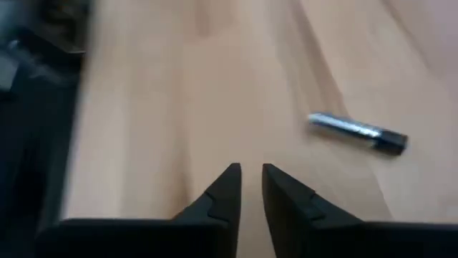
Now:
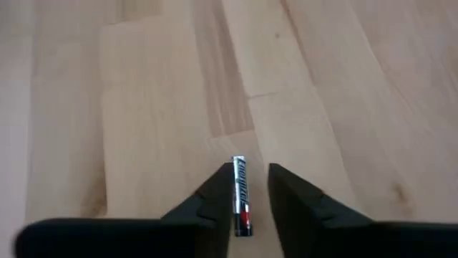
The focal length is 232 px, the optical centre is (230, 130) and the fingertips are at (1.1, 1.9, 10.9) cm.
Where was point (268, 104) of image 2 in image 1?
[368, 102]
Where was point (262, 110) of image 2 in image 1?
[362, 110]
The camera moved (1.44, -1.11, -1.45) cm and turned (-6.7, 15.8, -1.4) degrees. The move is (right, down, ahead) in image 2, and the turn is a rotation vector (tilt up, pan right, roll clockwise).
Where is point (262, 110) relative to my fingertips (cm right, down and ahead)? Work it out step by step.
Match in image 1: (362, 110)
Lens distortion: small
Without the rotation = (362, 110) rotated by (6.7, -15.8, 1.4) degrees = (289, 88)
Disparity in x = 289 - 262 = 27 px
Pixels from centre = 289 - 230 = 59 px
Depth = (focal length * move right - pixels from centre * move ahead) / disparity = (232 * 1.44 - 59 * (-1.45)) / 27 = (334.08 - (-85.55)) / 27 = 419.63 / 27 = 15.5 cm
Right of the camera = (x - centre x) * depth / focal length = (262 - 230) * 15.5 / 232 = 2.1 cm
Down from the camera = (y - centre y) * depth / focal length = (110 - 130) * 15.5 / 232 = -1.3 cm
From the fingertips = (right, down, depth) - fingertips = (2.1, -1.3, 15.5) - (1.1, 1.9, 10.9) = (1.0, -3.2, 4.6) cm
Would the fingertips close on that exact spot? no
